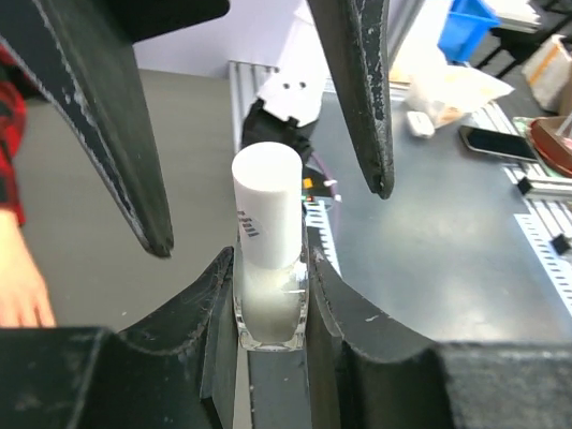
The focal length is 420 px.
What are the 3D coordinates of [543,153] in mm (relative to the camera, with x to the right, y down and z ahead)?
(546, -129, 900)

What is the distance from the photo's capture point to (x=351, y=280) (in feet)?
1.806

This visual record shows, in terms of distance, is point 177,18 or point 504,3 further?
point 504,3

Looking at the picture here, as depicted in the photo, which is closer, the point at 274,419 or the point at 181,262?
the point at 274,419

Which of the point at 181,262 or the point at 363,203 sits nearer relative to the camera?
the point at 181,262

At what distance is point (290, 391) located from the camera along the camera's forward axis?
0.443m

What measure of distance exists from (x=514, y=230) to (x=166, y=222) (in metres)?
0.705

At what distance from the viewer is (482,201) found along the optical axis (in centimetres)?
72.2

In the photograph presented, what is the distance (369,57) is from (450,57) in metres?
1.044

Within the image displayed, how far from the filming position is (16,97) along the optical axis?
560 mm

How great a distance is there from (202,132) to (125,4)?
1.769 ft

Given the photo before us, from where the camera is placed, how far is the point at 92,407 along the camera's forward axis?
0.124ft

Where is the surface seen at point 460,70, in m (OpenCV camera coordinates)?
(0.365, -0.302, 0.878)

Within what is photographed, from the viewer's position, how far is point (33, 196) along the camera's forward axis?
1.673 ft

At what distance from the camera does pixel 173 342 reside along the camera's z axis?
0.071 meters

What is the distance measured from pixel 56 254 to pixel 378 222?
43.1 centimetres

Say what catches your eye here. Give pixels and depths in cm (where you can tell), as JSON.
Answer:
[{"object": "white cap", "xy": [267, 203], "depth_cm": 8.9}, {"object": "small clear bottle", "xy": [269, 289]}]

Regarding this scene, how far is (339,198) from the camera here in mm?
637
